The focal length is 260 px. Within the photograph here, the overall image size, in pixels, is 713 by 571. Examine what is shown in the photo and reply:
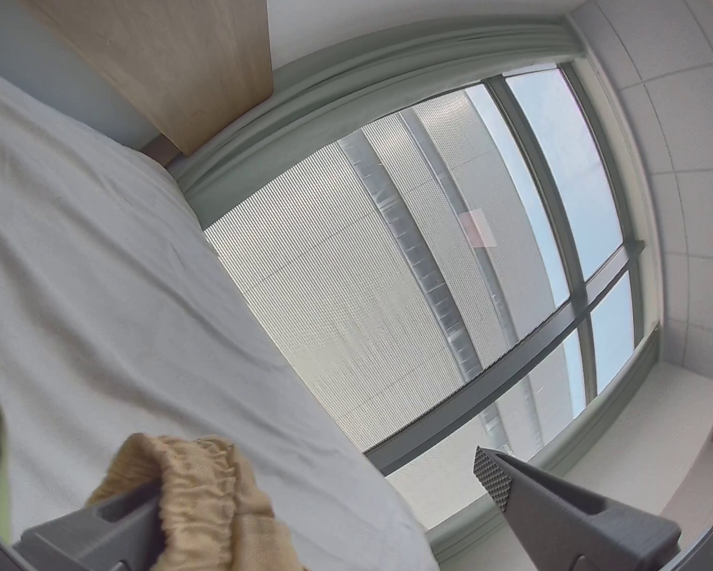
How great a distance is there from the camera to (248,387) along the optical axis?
0.49 meters

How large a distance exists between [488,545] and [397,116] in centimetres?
258.8

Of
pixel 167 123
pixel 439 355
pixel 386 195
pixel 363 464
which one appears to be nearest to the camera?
pixel 167 123

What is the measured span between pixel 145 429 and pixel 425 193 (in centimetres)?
124.3

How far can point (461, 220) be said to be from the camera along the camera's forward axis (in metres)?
1.23

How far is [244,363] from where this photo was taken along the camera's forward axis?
1.807 feet

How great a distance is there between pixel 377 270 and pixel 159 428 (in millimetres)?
1001

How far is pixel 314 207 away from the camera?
1.06 metres

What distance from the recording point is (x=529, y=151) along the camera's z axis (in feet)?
4.15

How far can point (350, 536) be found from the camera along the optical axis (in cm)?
40.6

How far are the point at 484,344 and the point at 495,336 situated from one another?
0.259 feet

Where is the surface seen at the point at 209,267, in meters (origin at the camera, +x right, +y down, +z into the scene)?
(-0.419, -0.062, 0.702)

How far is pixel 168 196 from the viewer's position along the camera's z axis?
657 millimetres

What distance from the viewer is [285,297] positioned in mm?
1057

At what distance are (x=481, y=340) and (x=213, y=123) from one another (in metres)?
1.53

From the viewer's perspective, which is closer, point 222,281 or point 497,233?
point 222,281

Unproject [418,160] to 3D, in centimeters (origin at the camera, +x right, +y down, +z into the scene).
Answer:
(28.1, -57.3, 115.3)

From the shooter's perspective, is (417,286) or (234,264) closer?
(234,264)

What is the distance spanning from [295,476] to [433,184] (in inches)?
48.10

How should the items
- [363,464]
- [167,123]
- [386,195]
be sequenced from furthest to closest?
[386,195] → [363,464] → [167,123]

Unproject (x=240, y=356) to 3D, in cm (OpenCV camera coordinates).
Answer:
(-26.2, 15.5, 55.1)

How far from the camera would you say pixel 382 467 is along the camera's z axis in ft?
3.68

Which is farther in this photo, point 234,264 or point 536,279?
point 536,279
